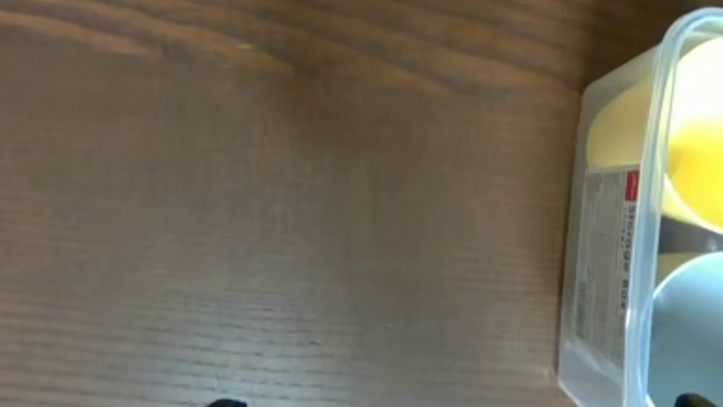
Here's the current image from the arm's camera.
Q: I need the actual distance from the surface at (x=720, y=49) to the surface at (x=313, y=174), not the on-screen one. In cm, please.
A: 18.1 cm
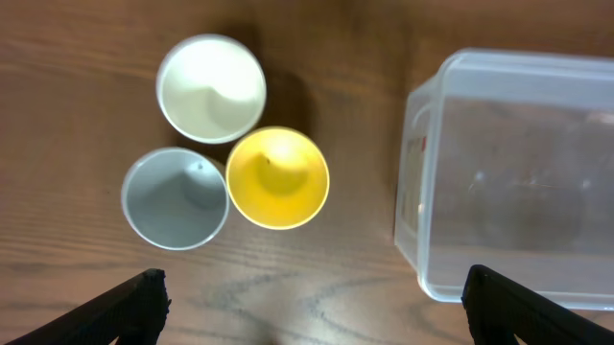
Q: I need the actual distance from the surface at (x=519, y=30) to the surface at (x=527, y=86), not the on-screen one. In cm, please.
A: 7.9 cm
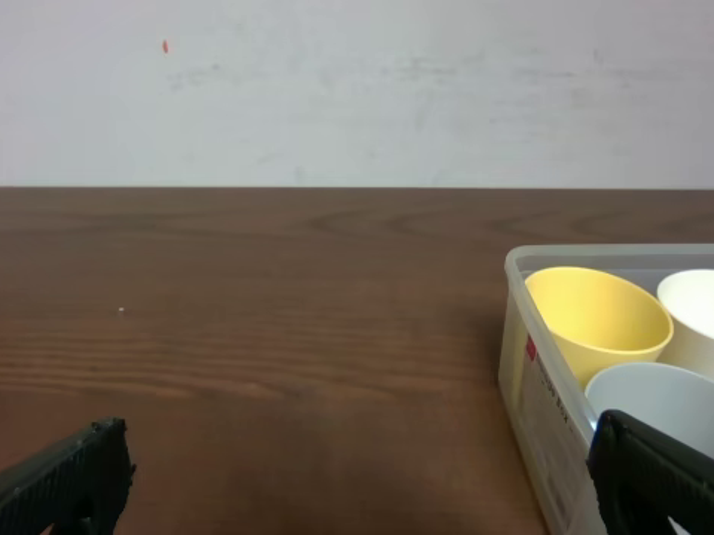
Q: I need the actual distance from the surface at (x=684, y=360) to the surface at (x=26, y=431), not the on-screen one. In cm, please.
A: 38.6 cm
